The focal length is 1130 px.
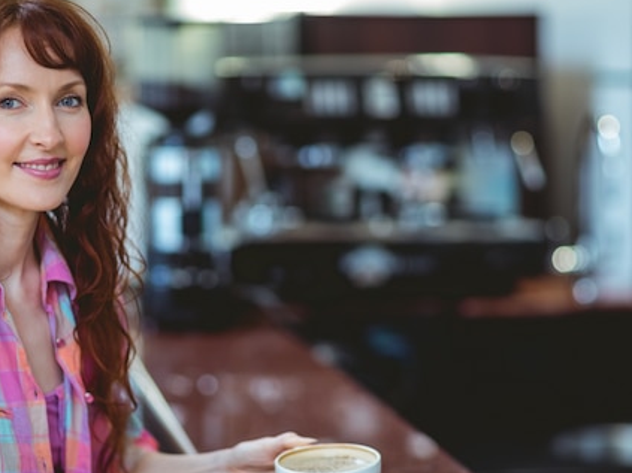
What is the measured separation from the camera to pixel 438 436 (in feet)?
16.9

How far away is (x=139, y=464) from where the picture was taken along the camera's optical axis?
6.04ft

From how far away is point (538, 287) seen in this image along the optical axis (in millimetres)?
5152

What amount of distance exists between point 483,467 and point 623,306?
3.03ft

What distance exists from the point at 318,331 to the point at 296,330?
0.10m

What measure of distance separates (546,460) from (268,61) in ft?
8.81

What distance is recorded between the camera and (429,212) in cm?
637

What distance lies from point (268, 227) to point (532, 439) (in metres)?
1.61

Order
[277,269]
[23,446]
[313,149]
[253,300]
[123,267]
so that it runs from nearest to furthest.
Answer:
[23,446]
[123,267]
[253,300]
[277,269]
[313,149]

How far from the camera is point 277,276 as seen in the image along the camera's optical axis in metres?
5.35

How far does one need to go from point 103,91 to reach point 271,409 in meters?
0.93

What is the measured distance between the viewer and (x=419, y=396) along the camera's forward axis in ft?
16.8

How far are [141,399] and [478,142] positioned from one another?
4.75 meters

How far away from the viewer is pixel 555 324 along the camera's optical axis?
15.4 feet

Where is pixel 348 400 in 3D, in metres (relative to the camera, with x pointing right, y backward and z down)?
(0.07, -2.50, 0.36)

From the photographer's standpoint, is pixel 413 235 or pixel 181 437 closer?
pixel 181 437

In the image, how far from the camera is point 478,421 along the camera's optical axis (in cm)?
524

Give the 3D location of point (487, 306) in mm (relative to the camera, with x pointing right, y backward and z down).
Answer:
(697, -4611, 285)

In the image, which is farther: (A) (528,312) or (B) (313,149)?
(B) (313,149)

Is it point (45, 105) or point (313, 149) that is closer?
point (45, 105)

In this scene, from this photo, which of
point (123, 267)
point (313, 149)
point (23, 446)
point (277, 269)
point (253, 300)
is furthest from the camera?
point (313, 149)

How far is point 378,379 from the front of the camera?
15.5 feet

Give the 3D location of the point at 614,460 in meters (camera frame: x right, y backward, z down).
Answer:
(1.29, -4.89, 0.97)
